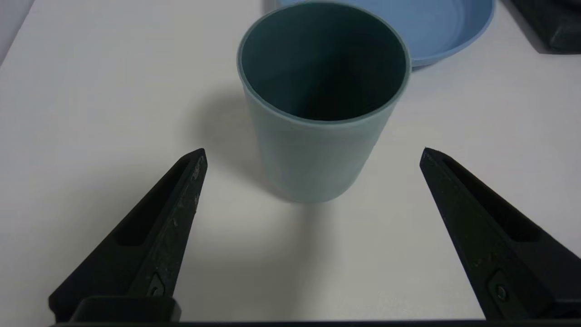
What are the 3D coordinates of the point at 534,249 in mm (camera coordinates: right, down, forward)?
(61, 21, 73)

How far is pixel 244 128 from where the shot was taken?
9.12 inches

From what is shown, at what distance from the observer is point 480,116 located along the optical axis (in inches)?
9.14

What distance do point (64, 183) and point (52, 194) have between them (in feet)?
0.033

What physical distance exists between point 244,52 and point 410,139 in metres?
0.149

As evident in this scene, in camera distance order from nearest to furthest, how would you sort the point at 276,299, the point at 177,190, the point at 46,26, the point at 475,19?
1. the point at 177,190
2. the point at 276,299
3. the point at 475,19
4. the point at 46,26

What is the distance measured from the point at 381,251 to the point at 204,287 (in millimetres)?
113

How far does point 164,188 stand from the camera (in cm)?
9.6

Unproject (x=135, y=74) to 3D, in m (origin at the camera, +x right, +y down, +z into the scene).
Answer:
(-0.139, -0.081, 0.261)

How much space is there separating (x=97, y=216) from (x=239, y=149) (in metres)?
0.109

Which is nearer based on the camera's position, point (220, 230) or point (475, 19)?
point (220, 230)

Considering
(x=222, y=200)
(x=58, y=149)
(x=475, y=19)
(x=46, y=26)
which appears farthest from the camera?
(x=46, y=26)

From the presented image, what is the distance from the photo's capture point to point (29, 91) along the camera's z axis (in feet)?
0.834

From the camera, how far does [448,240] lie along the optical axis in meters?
0.188

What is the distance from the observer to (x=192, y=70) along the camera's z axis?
261mm

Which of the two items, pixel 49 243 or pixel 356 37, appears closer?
pixel 356 37

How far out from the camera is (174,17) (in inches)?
11.63

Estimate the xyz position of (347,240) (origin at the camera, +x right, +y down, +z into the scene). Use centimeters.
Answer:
(3.7, 4.9, 19.0)

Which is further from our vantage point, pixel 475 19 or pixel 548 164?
pixel 475 19

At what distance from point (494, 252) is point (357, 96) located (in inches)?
4.40

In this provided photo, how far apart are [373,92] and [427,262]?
11.2cm

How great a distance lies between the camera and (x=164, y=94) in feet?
0.816

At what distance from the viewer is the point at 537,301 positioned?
6.6 centimetres
